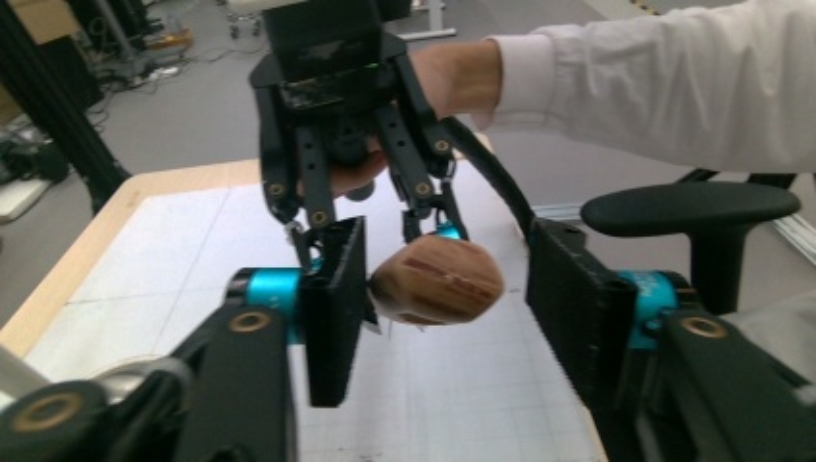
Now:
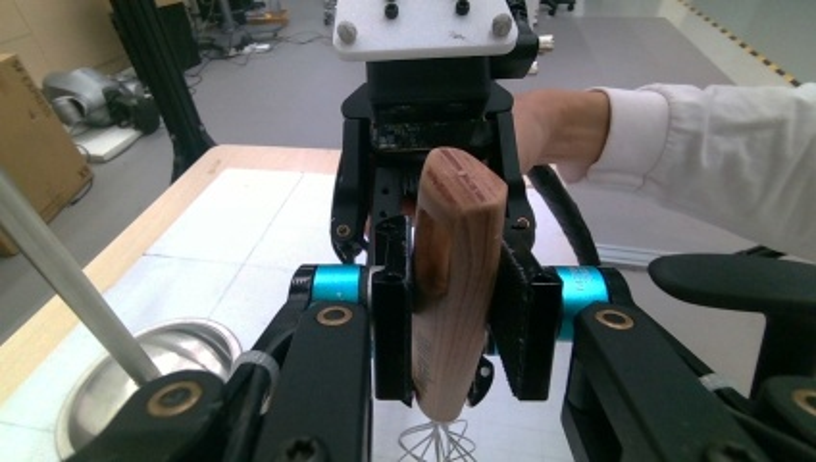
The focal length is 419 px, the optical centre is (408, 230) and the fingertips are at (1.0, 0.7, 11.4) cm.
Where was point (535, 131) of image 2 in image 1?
[438, 81]
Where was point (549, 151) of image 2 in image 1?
[455, 99]
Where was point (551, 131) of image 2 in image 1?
[452, 81]
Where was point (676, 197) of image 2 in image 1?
[577, 127]
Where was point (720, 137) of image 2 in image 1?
[603, 66]
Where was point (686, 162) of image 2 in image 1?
[578, 93]
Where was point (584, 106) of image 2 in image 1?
[476, 54]
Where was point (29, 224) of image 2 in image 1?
out of view
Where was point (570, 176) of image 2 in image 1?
[480, 122]
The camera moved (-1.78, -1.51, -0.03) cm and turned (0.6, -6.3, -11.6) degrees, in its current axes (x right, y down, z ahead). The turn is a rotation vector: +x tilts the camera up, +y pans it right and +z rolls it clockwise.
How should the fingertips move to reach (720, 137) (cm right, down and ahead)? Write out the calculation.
Match in image 1: (603, 66)
Lens distortion: small
With the camera's turn undone = (603, 66) rotated by (-0.6, 6.3, 11.6) degrees = (692, 110)
Parallax in x = 692 − 720 = -28 px
Pixels from centre = 692 − 408 = 284 px
Depth = (focal length × move right − pixels from centre × move ahead) / parallax = (419 × (-1.78) − 284 × (-0.03)) / (-28) = (-745.82 − (-8.52)) / (-28) = -737.3 / (-28) = 26.3 cm
Right of the camera ≈ 19.8 cm
Down from the camera ≈ -5.9 cm
Offset = (right, down, depth) − fingertips = (19.8, -5.9, 26.3) − (1.0, 0.7, 11.4) = (18.8, -6.6, 14.9) cm
Would the fingertips close on that exact spot? no
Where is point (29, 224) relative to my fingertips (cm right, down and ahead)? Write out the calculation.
Match in image 1: out of view, so can't triangulate
Estimated depth ≈ 23.9 cm
Right of the camera ≈ -21.8 cm
Down from the camera ≈ -0.3 cm
Offset = (right, down, depth) − fingertips = (-21.8, -0.3, 23.9) − (1.0, 0.7, 11.4) = (-22.8, -1.0, 12.5) cm
Would the fingertips close on that exact spot? no
